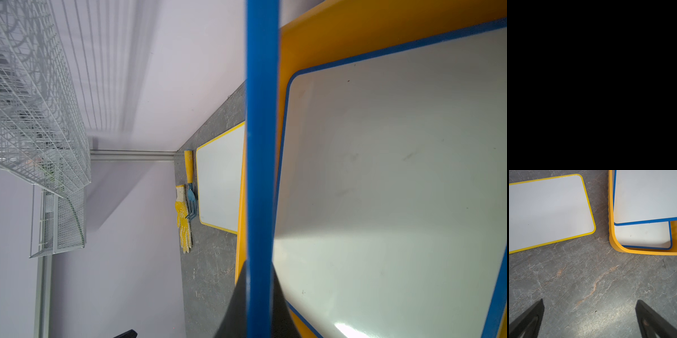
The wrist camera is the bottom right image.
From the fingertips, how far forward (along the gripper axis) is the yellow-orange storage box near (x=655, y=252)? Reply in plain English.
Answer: About 16 centimetres.
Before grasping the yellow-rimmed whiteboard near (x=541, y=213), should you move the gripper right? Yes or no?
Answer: no
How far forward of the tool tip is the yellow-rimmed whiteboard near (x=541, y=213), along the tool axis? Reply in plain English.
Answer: That'd be 26 centimetres.
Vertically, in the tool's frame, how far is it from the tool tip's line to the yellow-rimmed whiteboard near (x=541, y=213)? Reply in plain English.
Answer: I'd say 6 centimetres up.
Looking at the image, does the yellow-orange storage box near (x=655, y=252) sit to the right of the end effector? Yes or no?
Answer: yes
